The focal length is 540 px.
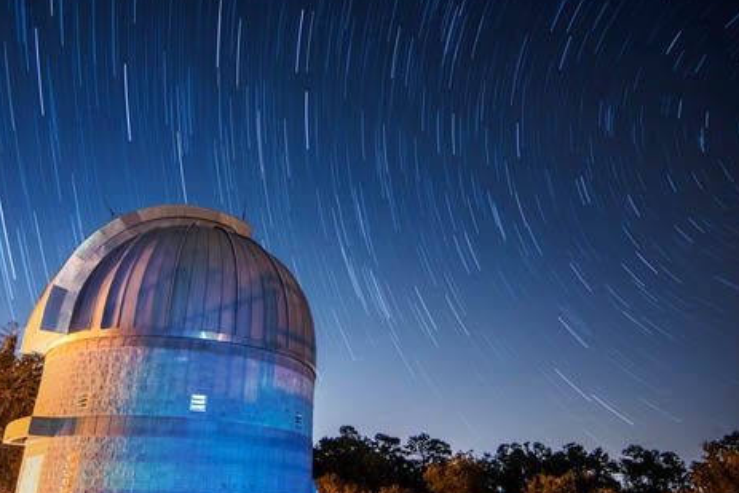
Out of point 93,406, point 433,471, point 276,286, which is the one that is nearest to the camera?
point 93,406

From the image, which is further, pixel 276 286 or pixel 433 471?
pixel 433 471

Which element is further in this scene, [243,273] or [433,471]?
[433,471]

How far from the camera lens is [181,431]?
14.5 metres

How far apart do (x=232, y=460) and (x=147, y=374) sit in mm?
3365

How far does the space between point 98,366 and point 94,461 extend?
261 cm

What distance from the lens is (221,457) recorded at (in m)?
14.7

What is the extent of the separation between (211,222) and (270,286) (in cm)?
463

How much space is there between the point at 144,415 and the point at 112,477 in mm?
1671

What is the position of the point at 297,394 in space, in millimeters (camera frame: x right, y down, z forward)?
(-2334, 4777, 17273)

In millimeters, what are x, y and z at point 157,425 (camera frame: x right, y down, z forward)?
(-5771, 4861, 14345)

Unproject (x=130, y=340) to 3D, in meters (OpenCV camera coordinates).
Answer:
(-6.88, 2.72, 15.13)

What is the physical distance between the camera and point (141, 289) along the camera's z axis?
15805 mm

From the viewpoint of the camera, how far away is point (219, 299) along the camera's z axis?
1613 cm

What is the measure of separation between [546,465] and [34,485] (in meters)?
47.5

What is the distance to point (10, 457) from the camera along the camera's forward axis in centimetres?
2686

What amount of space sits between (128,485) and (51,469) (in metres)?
2.43

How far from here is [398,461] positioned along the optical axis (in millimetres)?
54981

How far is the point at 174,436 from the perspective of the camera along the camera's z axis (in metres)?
14.4

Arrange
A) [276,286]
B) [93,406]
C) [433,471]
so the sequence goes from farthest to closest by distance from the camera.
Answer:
[433,471] > [276,286] > [93,406]

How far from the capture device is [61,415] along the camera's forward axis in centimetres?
1485

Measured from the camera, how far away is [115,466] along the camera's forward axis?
45.3ft

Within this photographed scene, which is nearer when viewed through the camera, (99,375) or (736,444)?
(99,375)
